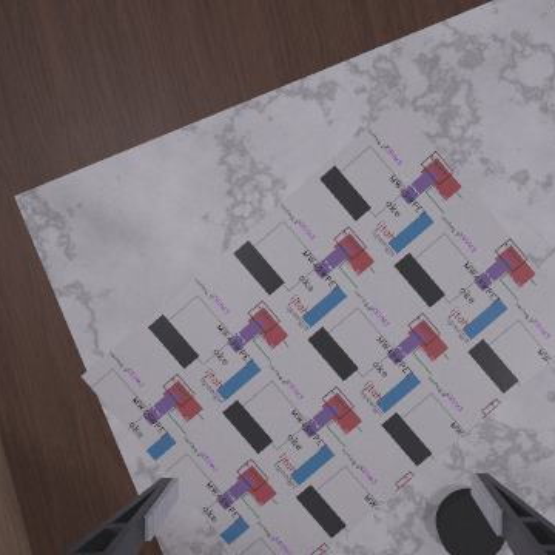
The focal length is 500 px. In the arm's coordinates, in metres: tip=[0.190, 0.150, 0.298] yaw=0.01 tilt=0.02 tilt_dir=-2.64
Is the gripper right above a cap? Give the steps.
Cap: at (466, 526)
Spot straight below the gripper: (335, 349)
Offset right in the picture: about 0.090 m
Offset up in the picture: about -0.122 m
Picture right, in the arm's axes = (cos(yaw), sin(yaw)) = (cos(0.01), sin(0.01)) = (1.000, 0.010)
Picture up, in the arm's axes = (-sin(yaw), cos(yaw)) = (-0.010, 1.000)
Move = offset right * picture right + offset up * picture up = 0.090 * (1.000, 0.010) + (-0.122) * (-0.010, 1.000) = (0.091, -0.121) m
Goal = tip + move = (0.190, 0.150) + (0.091, -0.121) = (0.281, 0.029) m
Length of the move = sqrt(0.091^2 + (-0.121)^2) = 0.151 m
Lined up (within 0.02 m)? 0.151 >= 0.02, so no
